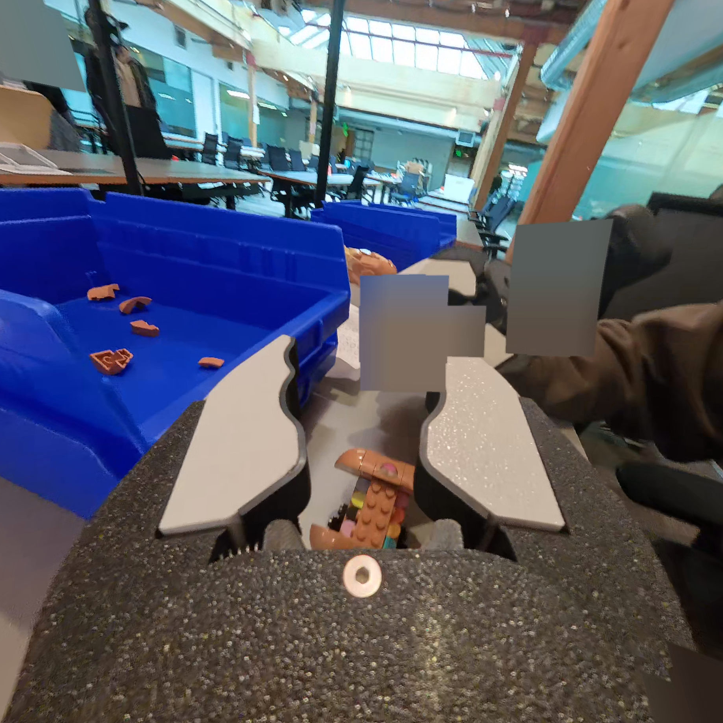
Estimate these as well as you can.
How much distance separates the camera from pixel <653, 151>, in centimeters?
301.0 centimeters
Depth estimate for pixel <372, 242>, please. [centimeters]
72.5 centimeters
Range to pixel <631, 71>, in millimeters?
1138 millimeters
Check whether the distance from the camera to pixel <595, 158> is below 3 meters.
yes
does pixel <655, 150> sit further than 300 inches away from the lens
no
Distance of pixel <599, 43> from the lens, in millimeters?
1155 millimeters
